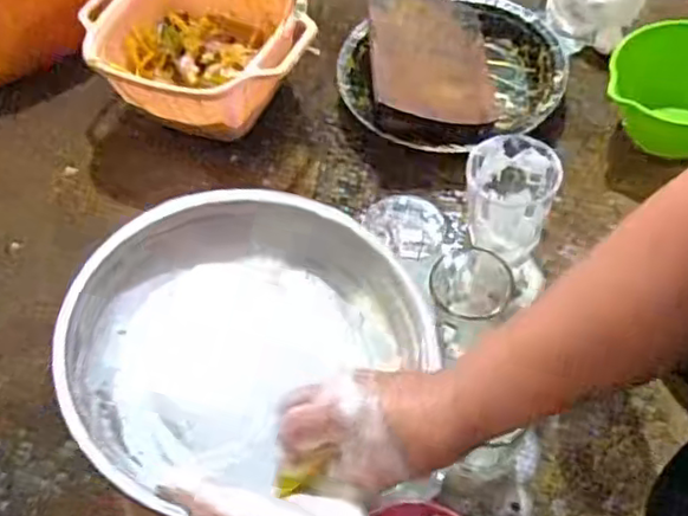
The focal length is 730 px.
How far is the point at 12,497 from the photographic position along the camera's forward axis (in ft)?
2.330

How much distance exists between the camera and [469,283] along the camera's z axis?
705 mm

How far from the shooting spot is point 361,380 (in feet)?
1.444

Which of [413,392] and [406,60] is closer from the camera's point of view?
[413,392]

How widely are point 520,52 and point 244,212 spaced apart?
0.546 meters

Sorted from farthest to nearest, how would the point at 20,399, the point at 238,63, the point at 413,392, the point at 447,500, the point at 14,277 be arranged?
the point at 238,63
the point at 14,277
the point at 20,399
the point at 447,500
the point at 413,392

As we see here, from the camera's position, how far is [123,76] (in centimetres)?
81.8

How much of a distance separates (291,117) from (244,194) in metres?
0.382

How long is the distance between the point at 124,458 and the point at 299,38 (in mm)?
545

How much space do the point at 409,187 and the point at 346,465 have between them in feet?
1.593

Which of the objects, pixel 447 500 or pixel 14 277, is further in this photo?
pixel 14 277

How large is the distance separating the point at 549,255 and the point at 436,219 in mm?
167

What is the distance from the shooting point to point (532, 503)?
65.2cm

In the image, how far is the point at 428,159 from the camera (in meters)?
0.871

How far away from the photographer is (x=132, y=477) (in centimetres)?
43.8

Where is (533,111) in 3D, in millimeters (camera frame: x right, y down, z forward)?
(230, -177, 879)

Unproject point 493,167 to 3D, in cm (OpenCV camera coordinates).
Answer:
(14.0, -8.5, 67.8)

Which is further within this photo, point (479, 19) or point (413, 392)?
point (479, 19)

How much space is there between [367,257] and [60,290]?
17.49 inches

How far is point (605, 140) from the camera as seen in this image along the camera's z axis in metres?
0.874

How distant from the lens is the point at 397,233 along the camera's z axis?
694mm

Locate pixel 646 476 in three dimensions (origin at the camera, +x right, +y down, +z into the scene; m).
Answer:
(0.273, 0.197, 0.657)

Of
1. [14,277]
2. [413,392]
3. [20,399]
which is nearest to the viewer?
[413,392]
